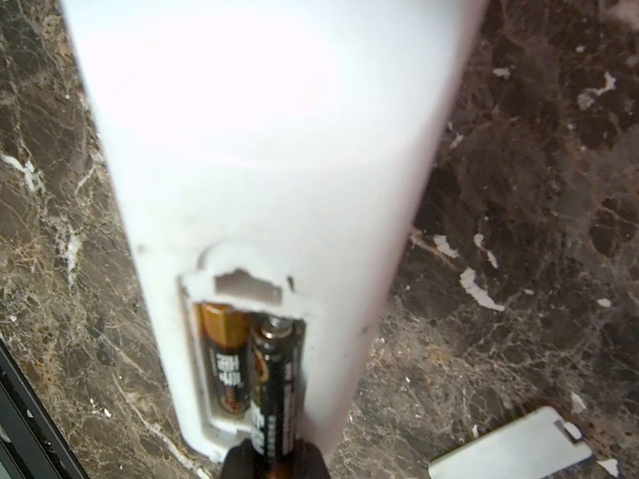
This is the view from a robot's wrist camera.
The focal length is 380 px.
Looking through the wrist camera, on which side of the gripper would you not find the marble: left or right?
left
After swapping the positions of the marble and the battery at (275, 474) in an editor, which side of the battery at (275, 474) is the marble on, left or right?
left
In a top-to-bottom list of what's in the photo, would the battery at (275, 474) be placed ahead of the marble?
no
